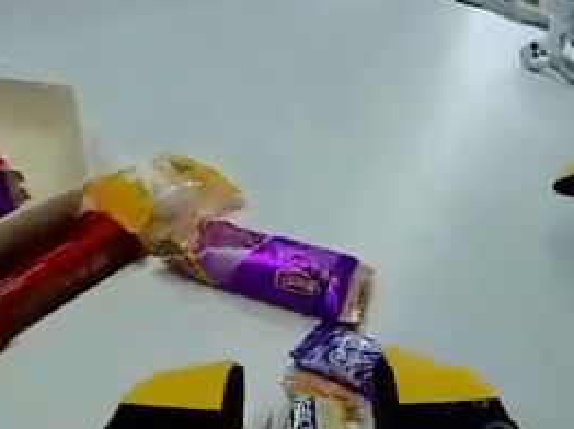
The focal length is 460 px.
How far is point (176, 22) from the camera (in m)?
0.590
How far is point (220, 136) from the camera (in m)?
0.308
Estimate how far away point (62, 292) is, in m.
0.156
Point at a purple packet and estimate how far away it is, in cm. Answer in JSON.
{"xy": [301, 276], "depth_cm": 17.7}
